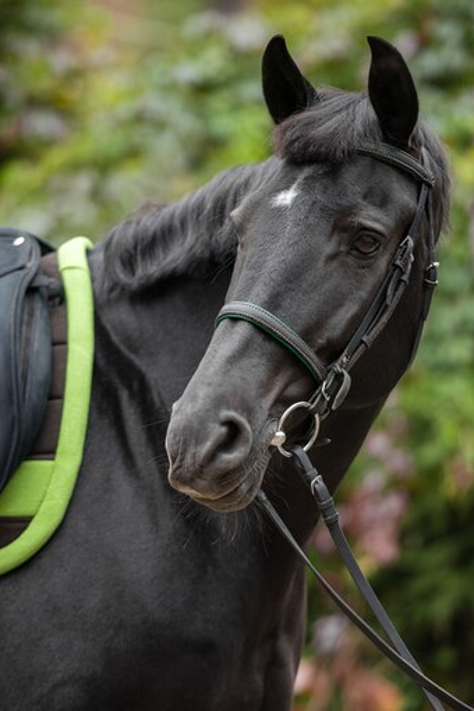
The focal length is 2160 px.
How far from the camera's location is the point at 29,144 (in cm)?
1361

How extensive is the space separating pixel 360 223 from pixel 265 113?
814cm

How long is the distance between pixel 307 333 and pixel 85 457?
2.56 feet

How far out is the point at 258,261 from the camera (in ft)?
13.8

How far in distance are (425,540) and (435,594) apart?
452 mm

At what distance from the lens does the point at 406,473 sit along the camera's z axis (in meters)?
10.3

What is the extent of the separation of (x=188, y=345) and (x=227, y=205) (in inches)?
12.8

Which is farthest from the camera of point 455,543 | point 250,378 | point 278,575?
point 455,543

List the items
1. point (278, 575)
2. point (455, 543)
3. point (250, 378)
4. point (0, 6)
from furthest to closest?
point (0, 6) > point (455, 543) > point (278, 575) > point (250, 378)

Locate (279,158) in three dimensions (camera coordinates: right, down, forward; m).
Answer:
(0.09, -0.41, 4.50)

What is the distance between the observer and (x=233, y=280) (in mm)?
4346

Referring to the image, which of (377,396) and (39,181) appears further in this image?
(39,181)

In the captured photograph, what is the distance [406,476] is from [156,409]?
5713 millimetres

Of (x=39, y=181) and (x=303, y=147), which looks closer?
(x=303, y=147)

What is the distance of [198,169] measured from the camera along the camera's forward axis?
12.2 metres

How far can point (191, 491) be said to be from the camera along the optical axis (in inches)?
156

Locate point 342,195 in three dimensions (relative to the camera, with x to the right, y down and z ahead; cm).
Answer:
(21, -31, 426)

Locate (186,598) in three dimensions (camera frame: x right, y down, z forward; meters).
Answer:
(-0.11, 0.51, 4.53)

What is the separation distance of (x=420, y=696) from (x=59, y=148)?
12.7 ft

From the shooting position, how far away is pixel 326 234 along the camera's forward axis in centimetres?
421

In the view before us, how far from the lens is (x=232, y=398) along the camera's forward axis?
3962mm

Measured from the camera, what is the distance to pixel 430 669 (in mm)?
11412

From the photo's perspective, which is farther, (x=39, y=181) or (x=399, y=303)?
(x=39, y=181)
